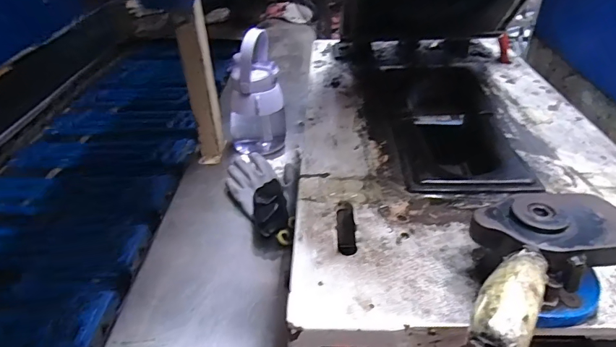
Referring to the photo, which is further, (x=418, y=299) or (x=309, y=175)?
(x=309, y=175)

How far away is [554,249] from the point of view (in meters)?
0.30

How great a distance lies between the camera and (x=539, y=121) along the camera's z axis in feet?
1.97

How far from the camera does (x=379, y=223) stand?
1.415 feet

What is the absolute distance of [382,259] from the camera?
391 millimetres

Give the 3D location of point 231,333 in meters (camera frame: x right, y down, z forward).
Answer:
(-0.091, 0.192, 0.507)

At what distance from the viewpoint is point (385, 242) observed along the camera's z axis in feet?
1.34

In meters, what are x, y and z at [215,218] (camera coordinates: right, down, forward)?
(-0.150, 0.073, 0.685)

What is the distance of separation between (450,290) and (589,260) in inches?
4.13

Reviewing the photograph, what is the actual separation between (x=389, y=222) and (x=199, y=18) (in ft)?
1.59

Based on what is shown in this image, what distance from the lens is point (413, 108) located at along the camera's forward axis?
0.61m

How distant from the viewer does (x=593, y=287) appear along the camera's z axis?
33.6cm

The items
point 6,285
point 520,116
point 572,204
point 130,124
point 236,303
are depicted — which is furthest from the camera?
point 130,124

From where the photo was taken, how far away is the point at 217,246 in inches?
24.62

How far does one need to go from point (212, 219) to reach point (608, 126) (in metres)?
0.63

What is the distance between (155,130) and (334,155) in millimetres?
639

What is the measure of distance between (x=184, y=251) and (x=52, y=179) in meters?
0.51

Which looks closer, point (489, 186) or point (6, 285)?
point (489, 186)

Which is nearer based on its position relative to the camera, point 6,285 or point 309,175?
point 309,175

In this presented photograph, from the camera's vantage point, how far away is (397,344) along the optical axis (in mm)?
345

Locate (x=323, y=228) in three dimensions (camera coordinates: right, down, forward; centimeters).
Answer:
(1.6, 5.6, 42.9)

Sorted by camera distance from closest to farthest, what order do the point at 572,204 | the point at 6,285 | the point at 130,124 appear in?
the point at 572,204, the point at 6,285, the point at 130,124

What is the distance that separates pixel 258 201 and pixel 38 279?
0.47 meters
